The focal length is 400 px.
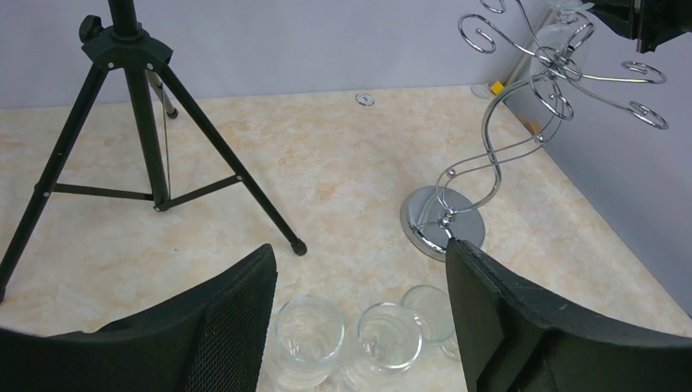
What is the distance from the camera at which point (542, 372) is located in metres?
0.068

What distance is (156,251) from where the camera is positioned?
1.741 feet

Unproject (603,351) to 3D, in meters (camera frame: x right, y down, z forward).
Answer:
(0.034, 0.021, 0.051)

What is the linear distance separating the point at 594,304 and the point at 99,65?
74.8cm

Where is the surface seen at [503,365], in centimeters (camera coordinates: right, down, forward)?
(3.6, 3.9, 8.8)

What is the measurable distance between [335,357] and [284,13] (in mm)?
566

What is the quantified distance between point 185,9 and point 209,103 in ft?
0.541

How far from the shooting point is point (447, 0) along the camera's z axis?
2.523 ft

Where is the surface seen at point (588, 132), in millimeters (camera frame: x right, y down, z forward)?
(540, -142, 857)

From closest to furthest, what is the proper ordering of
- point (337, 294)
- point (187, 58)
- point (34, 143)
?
1. point (337, 294)
2. point (34, 143)
3. point (187, 58)

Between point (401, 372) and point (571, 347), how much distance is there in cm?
30.0

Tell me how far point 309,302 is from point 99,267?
0.315 meters

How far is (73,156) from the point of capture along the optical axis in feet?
1.950

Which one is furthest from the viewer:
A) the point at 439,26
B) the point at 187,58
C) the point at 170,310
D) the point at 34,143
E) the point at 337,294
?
the point at 439,26

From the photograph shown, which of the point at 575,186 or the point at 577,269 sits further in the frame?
the point at 575,186

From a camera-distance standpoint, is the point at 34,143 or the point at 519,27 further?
the point at 519,27

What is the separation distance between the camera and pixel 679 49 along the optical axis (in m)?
0.675

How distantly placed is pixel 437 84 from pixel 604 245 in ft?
1.640

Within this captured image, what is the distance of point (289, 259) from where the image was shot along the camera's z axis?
22.31 inches

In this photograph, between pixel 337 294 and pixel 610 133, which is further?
pixel 610 133

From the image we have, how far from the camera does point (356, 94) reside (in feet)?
2.782

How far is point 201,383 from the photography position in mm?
81

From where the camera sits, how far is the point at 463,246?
0.426ft
